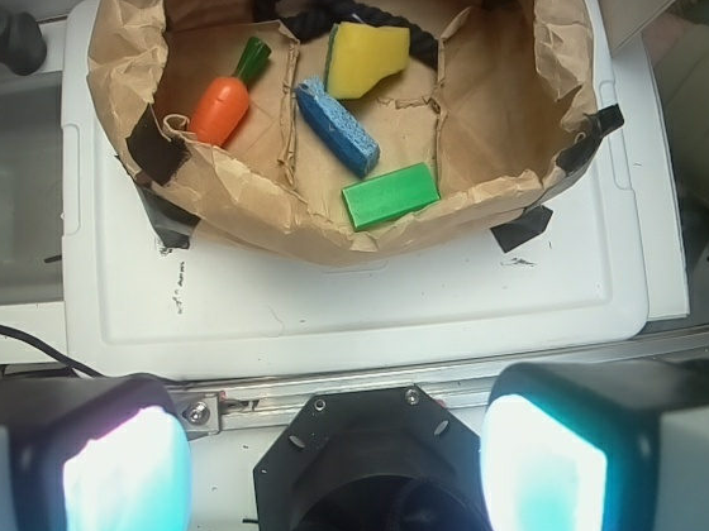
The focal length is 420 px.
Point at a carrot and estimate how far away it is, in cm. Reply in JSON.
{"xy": [220, 109], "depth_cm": 27.9}
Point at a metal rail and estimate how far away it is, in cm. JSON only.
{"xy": [441, 383], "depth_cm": 28.3}
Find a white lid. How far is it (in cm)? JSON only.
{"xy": [352, 302], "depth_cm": 28.8}
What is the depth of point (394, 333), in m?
0.286
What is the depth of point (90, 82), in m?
0.208
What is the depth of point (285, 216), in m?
0.171
